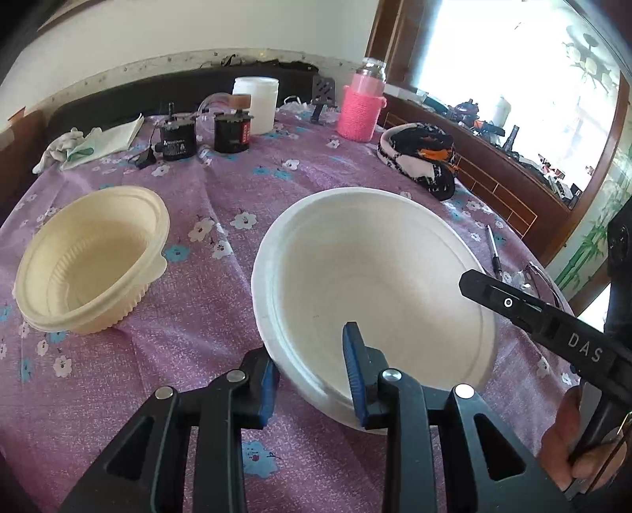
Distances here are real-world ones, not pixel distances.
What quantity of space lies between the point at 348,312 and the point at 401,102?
1.27 metres

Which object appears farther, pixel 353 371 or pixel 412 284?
pixel 412 284

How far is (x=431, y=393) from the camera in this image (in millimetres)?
68

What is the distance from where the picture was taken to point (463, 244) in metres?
0.15

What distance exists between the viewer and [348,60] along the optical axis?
1.30 meters

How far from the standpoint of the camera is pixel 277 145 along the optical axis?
1.175ft

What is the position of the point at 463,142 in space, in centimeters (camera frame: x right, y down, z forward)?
(62.1, -51.7, 78.0)

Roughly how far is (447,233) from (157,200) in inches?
8.38

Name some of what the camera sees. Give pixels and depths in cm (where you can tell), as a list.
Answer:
- purple flowered tablecloth [222,339]: 13.9 cm
- pink-sleeved bottle [362,115]: 40.6 cm
- ribbed cream bowl [91,261]
- white jar [255,105]
- white bowl [375,268]: 16.8 cm

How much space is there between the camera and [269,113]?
375 millimetres

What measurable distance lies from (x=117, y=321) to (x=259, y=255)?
11.8cm

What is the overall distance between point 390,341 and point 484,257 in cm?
22.2

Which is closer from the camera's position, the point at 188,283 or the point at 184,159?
the point at 188,283

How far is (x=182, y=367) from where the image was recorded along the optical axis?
12.1cm

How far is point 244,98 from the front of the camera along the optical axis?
29.0 cm

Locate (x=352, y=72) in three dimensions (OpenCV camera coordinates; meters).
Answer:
(0.281, -1.452, 1.381)

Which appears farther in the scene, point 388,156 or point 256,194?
point 388,156

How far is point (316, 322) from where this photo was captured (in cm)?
13.6
